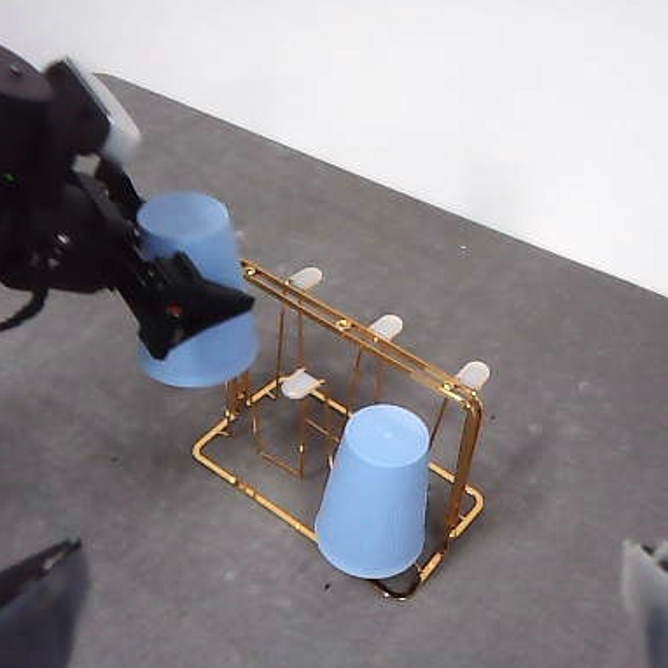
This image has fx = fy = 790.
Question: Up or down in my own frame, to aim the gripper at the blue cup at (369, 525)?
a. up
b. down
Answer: b

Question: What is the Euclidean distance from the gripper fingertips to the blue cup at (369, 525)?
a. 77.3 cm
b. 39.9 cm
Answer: b

